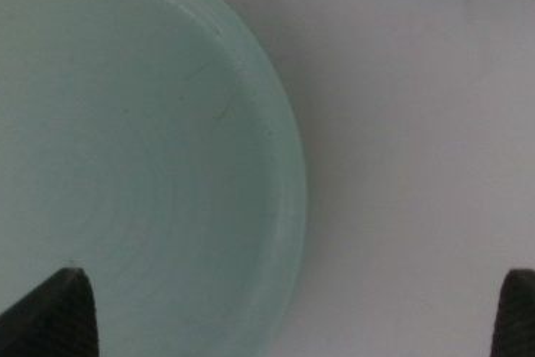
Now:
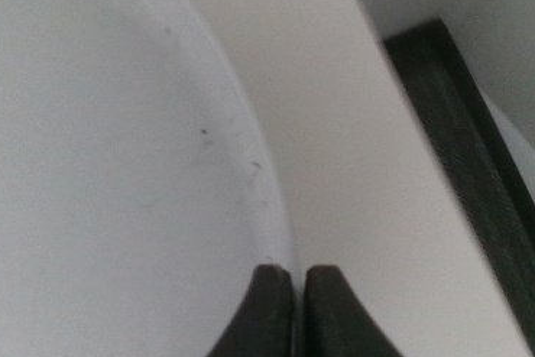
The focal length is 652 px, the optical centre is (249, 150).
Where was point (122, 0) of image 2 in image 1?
out of view
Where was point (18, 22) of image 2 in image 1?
out of view
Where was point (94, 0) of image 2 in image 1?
out of view
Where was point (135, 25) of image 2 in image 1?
out of view
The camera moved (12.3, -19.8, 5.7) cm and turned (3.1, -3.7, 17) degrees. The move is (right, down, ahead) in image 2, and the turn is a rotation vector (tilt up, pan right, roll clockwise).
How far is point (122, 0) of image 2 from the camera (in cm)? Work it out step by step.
In image 1: out of view, so can't triangulate
Depth: about 16.3 cm
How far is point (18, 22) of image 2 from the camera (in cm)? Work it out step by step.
In image 1: out of view, so can't triangulate
Depth: about 17.0 cm
